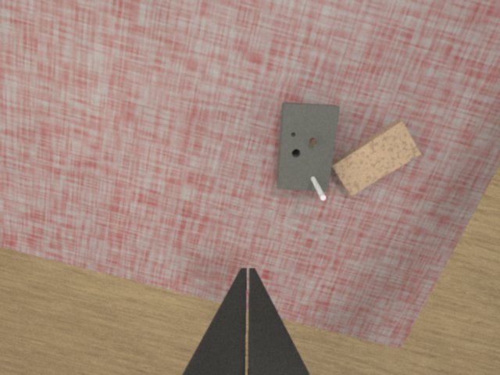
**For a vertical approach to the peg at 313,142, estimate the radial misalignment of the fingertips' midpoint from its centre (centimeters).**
5.5 cm

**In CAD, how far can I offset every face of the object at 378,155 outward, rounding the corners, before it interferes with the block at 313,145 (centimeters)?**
0.4 cm

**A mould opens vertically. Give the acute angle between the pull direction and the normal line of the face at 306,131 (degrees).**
0°

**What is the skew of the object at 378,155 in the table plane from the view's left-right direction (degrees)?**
36°

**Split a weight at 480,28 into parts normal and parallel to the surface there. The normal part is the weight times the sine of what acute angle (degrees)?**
90°

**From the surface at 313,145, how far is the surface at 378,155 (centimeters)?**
7.1 cm

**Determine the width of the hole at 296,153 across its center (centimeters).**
0.8 cm

